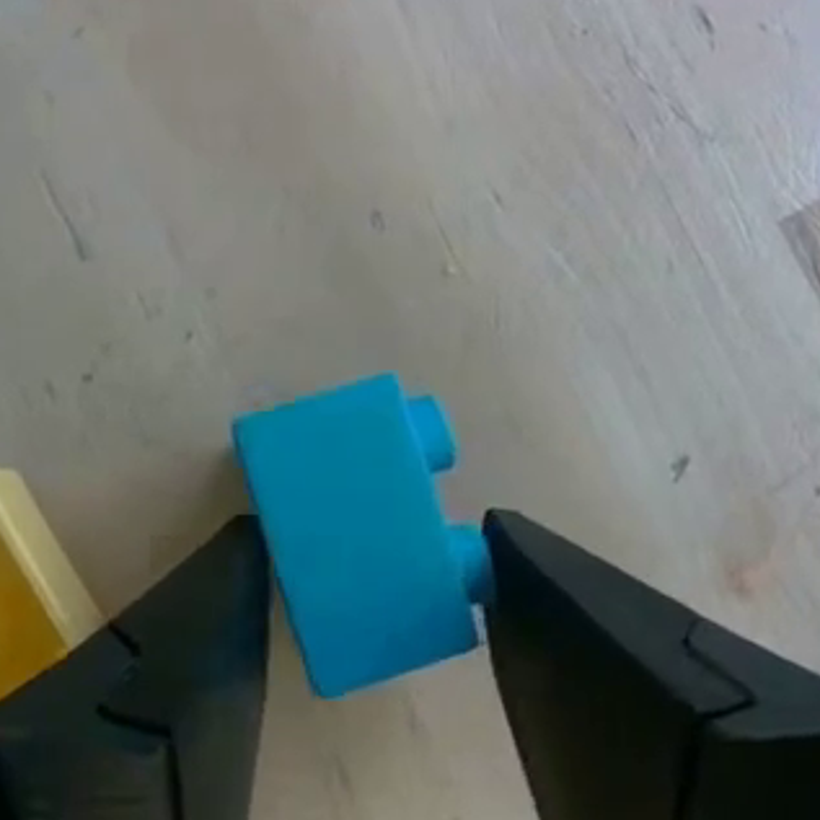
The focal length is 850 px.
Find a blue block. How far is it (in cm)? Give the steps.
Pixel: (358, 536)
Edge pixels: (329, 390), (414, 669)
Apparent size = sqrt((414 - 329)^2 + (669 - 390)^2) = 292 px
Actual size: about 3.2 cm
Distance from the camera = focal length * actual size / apparent size = 850 * 3.2 / 292 = 9.3 cm
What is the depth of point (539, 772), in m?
0.09
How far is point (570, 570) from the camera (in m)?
0.09
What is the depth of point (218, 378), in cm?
12.4
